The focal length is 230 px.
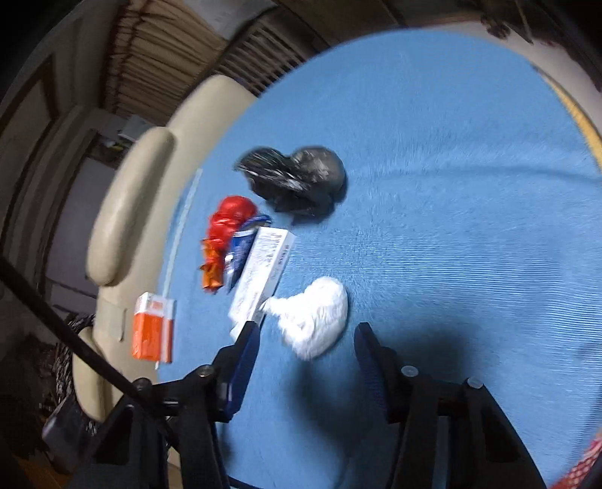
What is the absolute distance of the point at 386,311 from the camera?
14.5 cm

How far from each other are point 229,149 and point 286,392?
20.65 inches

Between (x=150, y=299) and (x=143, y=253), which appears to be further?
(x=143, y=253)

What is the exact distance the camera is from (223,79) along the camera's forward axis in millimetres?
661

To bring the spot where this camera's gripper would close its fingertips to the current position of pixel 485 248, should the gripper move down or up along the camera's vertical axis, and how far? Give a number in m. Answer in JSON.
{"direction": "up", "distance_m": 0.047}

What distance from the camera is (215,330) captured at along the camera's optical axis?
0.28 meters

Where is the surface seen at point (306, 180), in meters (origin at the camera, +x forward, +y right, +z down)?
(0.185, 0.001, -0.071)

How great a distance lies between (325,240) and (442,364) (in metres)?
0.14

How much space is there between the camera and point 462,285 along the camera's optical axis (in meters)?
0.12

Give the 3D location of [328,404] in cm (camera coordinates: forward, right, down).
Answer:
(14.8, 1.8, 10.3)

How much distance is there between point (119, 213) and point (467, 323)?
75.4cm

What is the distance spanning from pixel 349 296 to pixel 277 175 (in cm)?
11.3

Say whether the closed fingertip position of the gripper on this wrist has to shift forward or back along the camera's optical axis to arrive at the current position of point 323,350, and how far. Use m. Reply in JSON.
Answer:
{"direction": "forward", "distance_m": 0.025}

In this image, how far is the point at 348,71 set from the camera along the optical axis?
0.28 m

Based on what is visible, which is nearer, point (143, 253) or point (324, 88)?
point (324, 88)

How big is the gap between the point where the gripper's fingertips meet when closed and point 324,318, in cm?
2.1

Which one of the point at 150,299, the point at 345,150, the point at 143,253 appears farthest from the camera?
the point at 143,253

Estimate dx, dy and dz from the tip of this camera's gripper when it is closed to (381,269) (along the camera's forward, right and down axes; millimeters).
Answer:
(28, 53, -33)

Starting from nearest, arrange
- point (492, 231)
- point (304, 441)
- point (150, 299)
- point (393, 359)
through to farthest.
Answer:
point (393, 359) → point (492, 231) → point (304, 441) → point (150, 299)

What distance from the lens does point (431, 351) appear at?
11.7cm

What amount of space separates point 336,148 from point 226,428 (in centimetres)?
34.3

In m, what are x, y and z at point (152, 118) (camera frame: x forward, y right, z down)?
(2.842, -2.741, -2.631)

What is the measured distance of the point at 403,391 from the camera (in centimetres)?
6.7

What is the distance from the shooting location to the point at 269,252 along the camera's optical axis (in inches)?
8.75

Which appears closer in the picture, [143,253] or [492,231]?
[492,231]

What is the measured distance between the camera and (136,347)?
331mm
